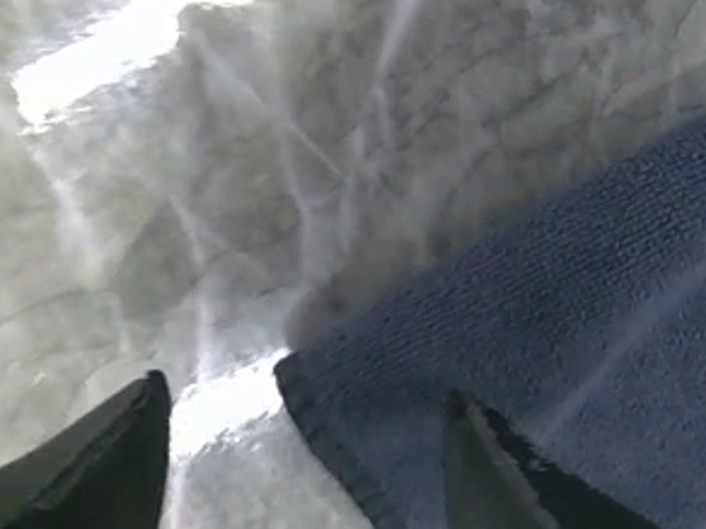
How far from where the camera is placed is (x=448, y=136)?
0.523 feet

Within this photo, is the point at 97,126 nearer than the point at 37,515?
No

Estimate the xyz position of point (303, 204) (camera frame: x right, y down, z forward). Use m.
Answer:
(-0.009, -0.010, 0.164)

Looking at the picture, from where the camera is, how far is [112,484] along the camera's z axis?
0.111m

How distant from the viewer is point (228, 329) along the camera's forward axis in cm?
17.1

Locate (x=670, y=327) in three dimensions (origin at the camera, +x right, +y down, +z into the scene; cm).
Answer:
(5.6, 1.1, 16.5)

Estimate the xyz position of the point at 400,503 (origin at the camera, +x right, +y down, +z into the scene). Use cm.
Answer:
(0.9, 4.5, 17.5)

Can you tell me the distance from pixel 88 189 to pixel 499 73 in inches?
2.84

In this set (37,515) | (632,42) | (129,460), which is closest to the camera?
(37,515)

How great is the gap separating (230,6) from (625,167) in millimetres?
69

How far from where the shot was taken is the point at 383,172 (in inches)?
6.36

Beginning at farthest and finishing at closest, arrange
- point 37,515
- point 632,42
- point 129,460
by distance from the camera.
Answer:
point 632,42 > point 129,460 > point 37,515

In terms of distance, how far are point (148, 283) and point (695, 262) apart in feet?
0.310

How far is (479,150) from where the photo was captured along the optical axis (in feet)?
0.526

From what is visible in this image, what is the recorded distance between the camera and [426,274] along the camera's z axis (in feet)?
0.536

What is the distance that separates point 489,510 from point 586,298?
0.067m

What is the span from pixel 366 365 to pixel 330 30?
5.7 centimetres

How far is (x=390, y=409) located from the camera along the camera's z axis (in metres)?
0.168

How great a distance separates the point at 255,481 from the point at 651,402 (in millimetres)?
76

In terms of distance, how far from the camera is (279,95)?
157 millimetres

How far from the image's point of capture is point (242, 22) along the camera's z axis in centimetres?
15.3

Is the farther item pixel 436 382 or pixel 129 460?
pixel 436 382

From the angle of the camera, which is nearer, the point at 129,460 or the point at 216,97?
the point at 129,460
